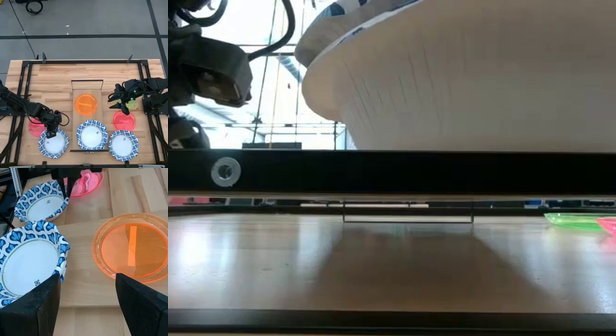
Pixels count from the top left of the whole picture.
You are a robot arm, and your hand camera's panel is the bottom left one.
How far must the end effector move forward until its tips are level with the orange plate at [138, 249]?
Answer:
17.4 cm
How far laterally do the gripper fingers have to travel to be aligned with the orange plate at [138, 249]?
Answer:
10.9 cm right
